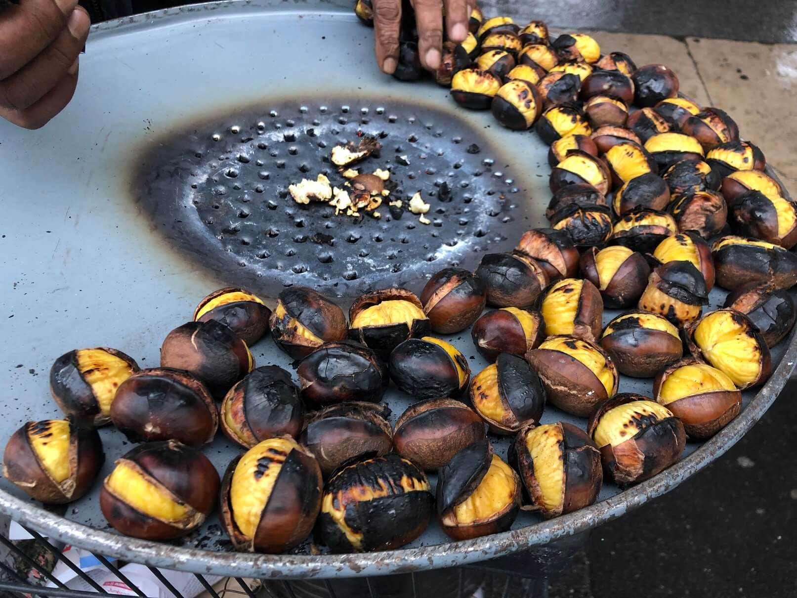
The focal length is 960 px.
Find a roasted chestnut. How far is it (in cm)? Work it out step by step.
Position in the image: (159, 491)
Edges: (100, 508), (218, 474)
Apparent size = sqrt((218 - 100)**2 + (508 - 474)**2) = 123 px
Real size ~ 3.5 cm
Distance = focal length * real size / apparent size = 960 * 3.5 / 123 = 27.3 cm
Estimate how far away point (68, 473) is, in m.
0.28
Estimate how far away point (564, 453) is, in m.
0.29
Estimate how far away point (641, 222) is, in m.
0.37
